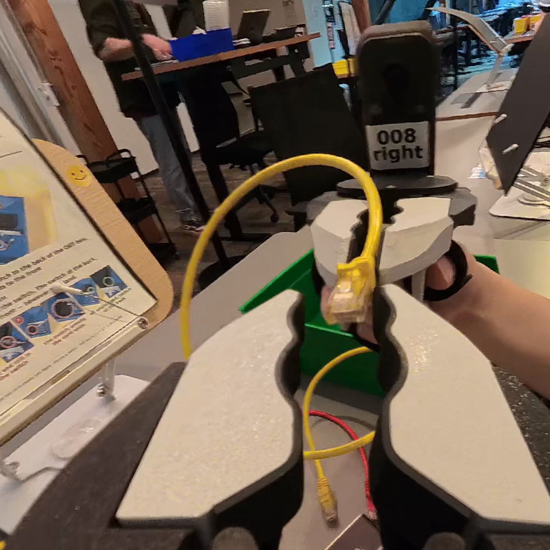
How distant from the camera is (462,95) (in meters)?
2.161

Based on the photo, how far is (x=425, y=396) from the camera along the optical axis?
79mm

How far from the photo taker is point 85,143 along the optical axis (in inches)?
120.46

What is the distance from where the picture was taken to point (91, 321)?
0.482 metres

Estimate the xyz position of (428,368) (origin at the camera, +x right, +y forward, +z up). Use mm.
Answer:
(36, 86, -22)

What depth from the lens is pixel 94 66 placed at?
507.7 centimetres

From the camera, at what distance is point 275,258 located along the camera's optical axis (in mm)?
917

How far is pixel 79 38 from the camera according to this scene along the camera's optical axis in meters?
4.951

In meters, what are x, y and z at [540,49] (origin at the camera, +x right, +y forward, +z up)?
(0.568, 0.828, 0.467)

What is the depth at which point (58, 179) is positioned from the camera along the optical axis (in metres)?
0.510

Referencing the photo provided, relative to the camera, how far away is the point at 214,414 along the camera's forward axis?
0.265 feet
